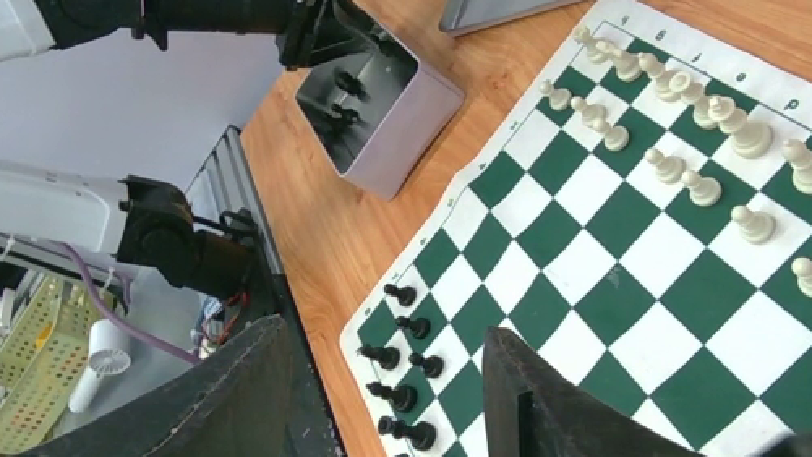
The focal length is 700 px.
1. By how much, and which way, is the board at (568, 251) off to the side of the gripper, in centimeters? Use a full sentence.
Laterally, the board at (568, 251) lies away from the gripper tips by 10.1 cm to the right.
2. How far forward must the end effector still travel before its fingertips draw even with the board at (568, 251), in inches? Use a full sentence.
The fingertips would draw even with the board at (568, 251) after a forward move of 7.5 in.
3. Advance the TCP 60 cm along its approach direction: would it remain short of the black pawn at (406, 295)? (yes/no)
no
